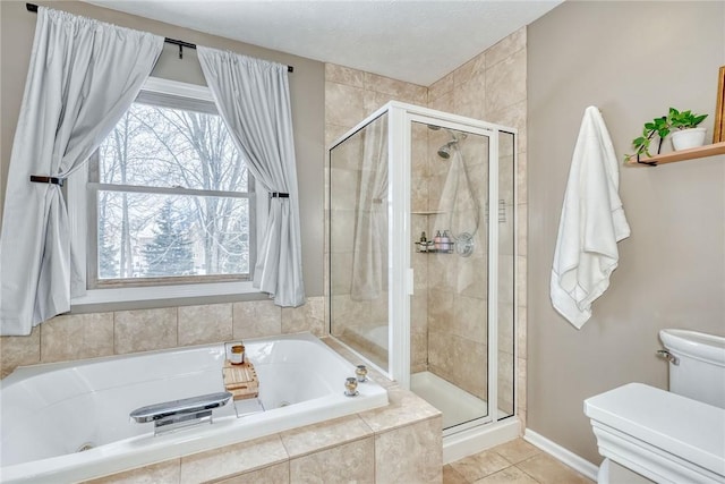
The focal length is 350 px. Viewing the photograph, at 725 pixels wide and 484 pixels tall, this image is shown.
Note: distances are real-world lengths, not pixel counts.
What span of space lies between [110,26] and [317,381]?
2356 mm

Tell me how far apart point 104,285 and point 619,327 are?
276cm

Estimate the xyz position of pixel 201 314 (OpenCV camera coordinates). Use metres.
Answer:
(-1.03, 0.46, 2.21)

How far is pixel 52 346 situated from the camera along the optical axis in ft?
6.21

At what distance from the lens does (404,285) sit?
73.9 inches

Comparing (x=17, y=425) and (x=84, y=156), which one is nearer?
(x=17, y=425)

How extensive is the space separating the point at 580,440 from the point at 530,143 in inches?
65.6

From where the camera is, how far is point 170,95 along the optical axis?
85.8 inches

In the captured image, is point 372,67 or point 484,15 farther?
point 372,67

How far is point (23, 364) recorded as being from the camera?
1827mm

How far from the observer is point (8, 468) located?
1.03 m

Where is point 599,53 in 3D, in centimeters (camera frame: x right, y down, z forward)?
(120, -95, 175)

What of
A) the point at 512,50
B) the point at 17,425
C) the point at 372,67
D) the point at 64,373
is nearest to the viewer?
the point at 17,425

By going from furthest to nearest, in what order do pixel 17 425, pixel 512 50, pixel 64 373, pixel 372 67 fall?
pixel 372 67
pixel 512 50
pixel 64 373
pixel 17 425

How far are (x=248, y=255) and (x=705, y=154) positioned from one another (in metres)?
2.39

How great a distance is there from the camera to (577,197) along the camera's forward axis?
1712 mm

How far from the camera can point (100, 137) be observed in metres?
1.91

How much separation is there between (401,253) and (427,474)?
1.00 m

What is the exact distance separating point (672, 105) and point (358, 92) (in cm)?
192

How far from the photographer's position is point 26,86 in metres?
1.77

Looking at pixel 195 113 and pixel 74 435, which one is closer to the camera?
pixel 74 435

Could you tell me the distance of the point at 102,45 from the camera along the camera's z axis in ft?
6.35

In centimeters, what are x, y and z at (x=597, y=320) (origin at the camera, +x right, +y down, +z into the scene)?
(119, 40, 175)
